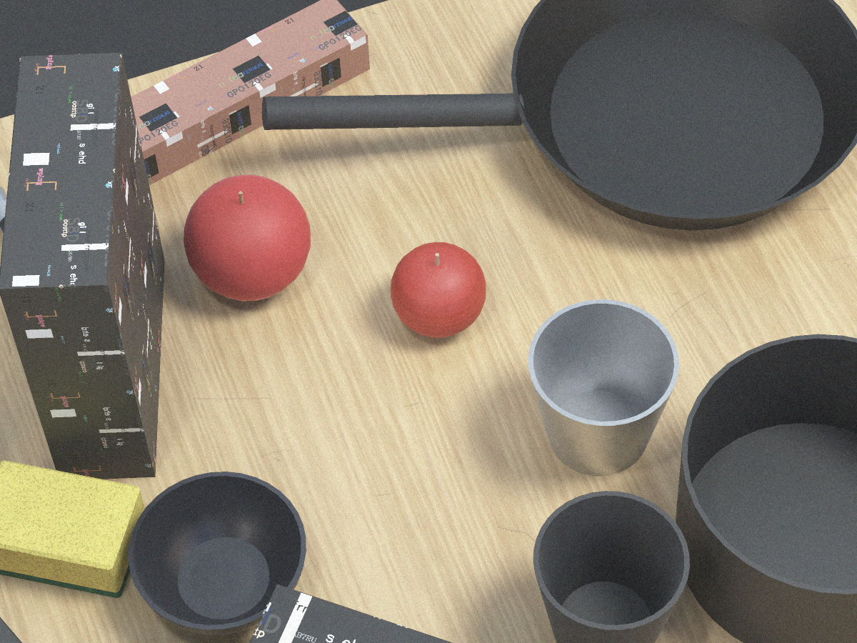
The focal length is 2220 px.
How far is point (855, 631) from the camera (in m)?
1.251
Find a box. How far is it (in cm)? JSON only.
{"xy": [241, 83], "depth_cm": 149.4}
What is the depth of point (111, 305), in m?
1.213
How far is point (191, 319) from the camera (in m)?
1.434
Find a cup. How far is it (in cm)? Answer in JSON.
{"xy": [602, 382], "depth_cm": 138.6}
